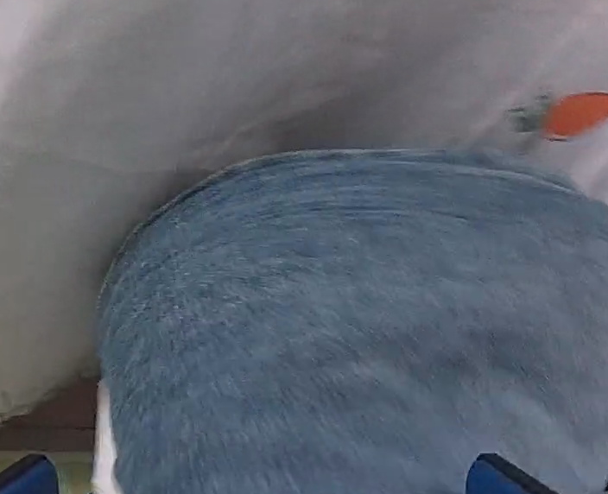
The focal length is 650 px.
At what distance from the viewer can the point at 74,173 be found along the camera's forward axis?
135 millimetres

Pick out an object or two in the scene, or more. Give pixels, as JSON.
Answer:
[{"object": "folded blue denim garment", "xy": [376, 364]}]

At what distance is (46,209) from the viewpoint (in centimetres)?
13.9

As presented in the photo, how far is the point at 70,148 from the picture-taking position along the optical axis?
0.13 m

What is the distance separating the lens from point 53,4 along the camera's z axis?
0.371ft

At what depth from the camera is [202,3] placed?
0.12m

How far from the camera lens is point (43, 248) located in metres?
0.15
